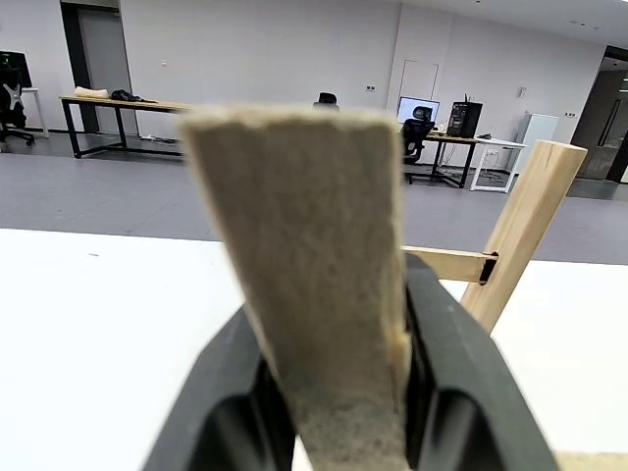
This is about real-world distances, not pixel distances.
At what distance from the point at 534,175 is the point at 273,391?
0.258 meters

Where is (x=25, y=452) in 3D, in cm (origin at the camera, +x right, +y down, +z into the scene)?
(-22.1, 14.8, 21.0)

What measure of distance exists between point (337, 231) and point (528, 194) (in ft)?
0.810

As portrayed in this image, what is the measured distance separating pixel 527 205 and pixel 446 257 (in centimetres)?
7.1

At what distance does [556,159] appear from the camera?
0.209 metres

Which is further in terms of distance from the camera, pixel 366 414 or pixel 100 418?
pixel 100 418

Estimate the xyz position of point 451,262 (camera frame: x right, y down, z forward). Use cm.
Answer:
(10.7, 1.0, 25.5)

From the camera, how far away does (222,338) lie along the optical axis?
62 millimetres

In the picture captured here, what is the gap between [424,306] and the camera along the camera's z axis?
6.4 centimetres

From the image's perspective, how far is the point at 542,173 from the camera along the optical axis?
0.734 ft

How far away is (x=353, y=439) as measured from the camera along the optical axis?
67mm

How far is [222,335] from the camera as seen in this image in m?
0.063

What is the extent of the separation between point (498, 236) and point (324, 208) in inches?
10.32

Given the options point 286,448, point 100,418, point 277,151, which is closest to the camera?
point 277,151

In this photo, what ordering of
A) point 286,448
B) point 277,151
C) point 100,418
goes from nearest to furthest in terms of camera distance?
1. point 277,151
2. point 286,448
3. point 100,418

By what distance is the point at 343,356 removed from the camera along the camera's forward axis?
5.8 centimetres

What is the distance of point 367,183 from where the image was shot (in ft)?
0.152

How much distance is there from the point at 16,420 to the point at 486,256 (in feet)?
1.333

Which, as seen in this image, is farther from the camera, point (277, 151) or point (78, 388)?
point (78, 388)

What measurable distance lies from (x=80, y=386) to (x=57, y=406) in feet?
0.070

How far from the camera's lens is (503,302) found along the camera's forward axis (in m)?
0.257

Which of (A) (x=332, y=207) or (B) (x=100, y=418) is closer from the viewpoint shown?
(A) (x=332, y=207)

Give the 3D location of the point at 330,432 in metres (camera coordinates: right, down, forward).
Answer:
(0.001, 0.040, 0.066)
